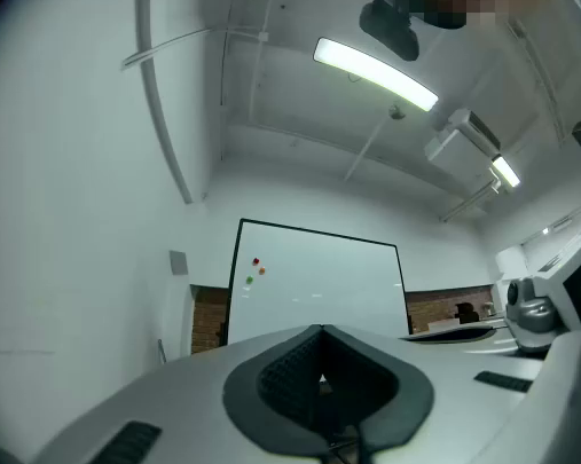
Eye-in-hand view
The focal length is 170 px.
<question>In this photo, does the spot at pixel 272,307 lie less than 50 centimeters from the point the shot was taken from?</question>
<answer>nope</answer>
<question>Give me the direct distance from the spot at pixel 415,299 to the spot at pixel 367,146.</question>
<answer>207 centimeters</answer>
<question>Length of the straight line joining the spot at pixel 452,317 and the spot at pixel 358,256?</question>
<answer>245 centimeters</answer>
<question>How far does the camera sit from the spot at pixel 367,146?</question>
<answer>176 centimeters</answer>
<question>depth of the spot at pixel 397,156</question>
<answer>209 centimeters</answer>
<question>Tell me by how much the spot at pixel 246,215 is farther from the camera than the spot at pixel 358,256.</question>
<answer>71 centimeters</answer>
